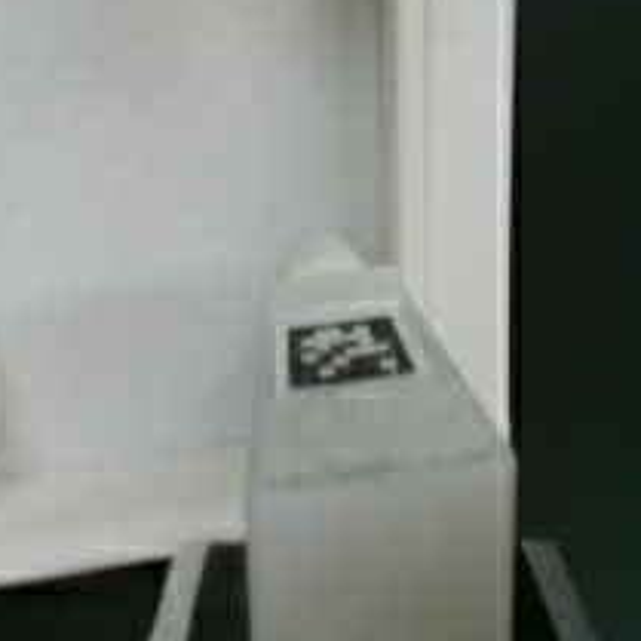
<question>Estimate depth: the slab seen at [136, 259]. A rough figure will do.</question>
<answer>roughly 147 millimeters</answer>
<question>Checking: how far is the leg seen at [357, 443] from my camera right now? A rough figure will do.</question>
<answer>roughly 64 millimeters</answer>
<question>Could you estimate how much farther the point at [611, 584] is from the camera than the point at [292, 23]? A rough figure will do.</question>
<answer>roughly 28 millimeters</answer>
<question>between the point at [96, 437] and the point at [446, 277] which is further from camera</question>
<answer>the point at [96, 437]</answer>
<question>Checking: how far is the point at [387, 127] from my camera right now? A rough figure will do.</question>
<answer>roughly 135 millimeters</answer>
